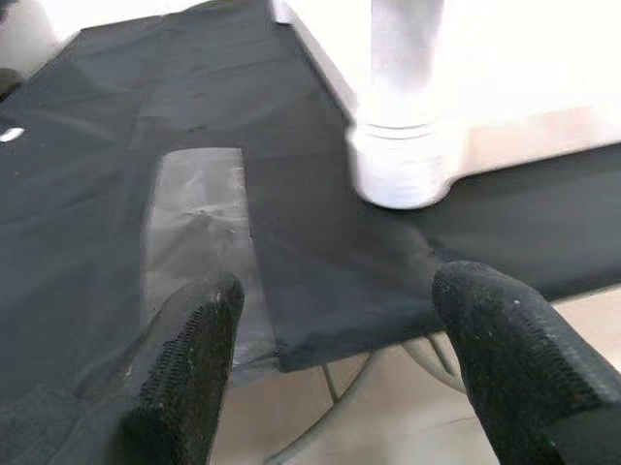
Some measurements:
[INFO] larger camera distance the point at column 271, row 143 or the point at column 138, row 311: point at column 271, row 143
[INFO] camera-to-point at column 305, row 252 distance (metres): 0.218
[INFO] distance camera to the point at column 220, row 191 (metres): 0.272
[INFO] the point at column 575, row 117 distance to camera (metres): 0.224
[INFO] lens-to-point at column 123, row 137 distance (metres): 0.356
